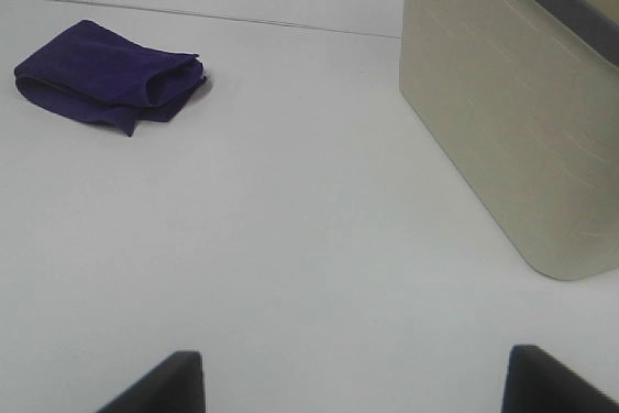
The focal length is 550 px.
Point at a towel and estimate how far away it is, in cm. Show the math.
Position in the image: (91, 76)
Opposite edges: (32, 54), (185, 102)
Apparent size = √((185 − 32)² + (102 − 54)²) = 160 px
Real size ≈ 16.5 cm
Depth = focal length × real size / apparent size = 550 × 16.5 / 160 = 56.7 cm
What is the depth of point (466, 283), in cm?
43.7
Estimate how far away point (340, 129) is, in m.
0.562
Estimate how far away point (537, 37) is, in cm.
35.1
